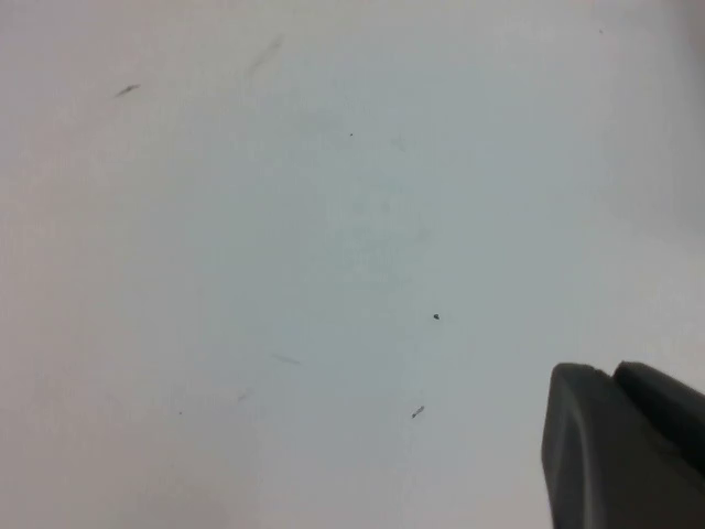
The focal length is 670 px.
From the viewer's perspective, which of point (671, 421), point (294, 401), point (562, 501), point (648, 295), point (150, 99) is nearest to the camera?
point (562, 501)

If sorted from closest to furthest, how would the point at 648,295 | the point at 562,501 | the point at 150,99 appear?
the point at 562,501 < the point at 648,295 < the point at 150,99

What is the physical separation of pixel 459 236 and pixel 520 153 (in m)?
0.08

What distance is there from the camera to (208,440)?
0.805ft

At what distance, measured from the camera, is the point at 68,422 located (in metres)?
0.25

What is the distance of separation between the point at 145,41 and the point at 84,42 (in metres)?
0.04

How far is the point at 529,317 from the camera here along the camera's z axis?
0.943ft

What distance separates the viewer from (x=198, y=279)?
1.012 feet

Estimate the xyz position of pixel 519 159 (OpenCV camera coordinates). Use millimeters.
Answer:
(96, -68, 376)

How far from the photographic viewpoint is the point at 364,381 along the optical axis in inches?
10.38

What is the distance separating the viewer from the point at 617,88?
0.43 meters

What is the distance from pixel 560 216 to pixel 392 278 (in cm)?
9.7

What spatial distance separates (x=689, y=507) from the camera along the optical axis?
0.214 ft

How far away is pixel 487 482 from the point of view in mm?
231

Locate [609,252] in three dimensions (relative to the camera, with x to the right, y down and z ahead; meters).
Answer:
(0.123, -0.013, 0.317)

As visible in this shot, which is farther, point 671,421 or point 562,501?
point 671,421

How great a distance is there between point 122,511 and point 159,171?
203 millimetres

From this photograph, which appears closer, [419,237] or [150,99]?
[419,237]

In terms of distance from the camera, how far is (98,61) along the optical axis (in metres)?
0.47

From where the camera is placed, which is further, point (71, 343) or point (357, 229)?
point (357, 229)

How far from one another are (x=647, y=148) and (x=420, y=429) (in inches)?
9.25

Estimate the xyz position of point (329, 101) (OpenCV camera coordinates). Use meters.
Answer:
(-0.012, -0.113, 0.426)

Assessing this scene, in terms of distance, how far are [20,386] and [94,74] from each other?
266mm
